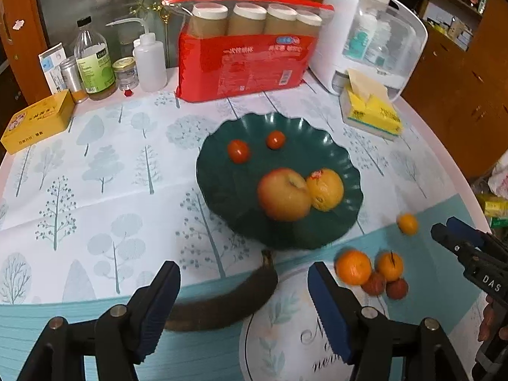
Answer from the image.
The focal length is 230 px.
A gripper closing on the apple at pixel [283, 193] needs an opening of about 2 inches.
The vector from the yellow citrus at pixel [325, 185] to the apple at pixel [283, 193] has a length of 3 inches.
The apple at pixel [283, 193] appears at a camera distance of 10 inches.
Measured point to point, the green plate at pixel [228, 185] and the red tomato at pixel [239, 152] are 2 inches apart.
